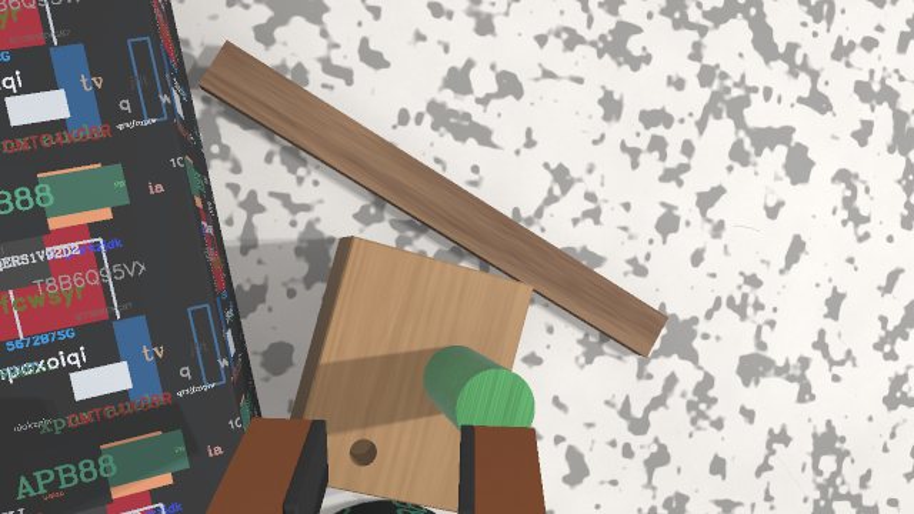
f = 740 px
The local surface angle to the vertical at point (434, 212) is 90°.
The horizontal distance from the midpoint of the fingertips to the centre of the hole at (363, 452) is 2 cm.
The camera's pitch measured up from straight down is 13°.
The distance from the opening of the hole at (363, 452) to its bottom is 1 cm.
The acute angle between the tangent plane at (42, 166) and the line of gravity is 90°.
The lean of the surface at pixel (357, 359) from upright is 90°.
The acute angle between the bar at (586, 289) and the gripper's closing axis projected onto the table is 29°.
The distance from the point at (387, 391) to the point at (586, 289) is 8 cm.
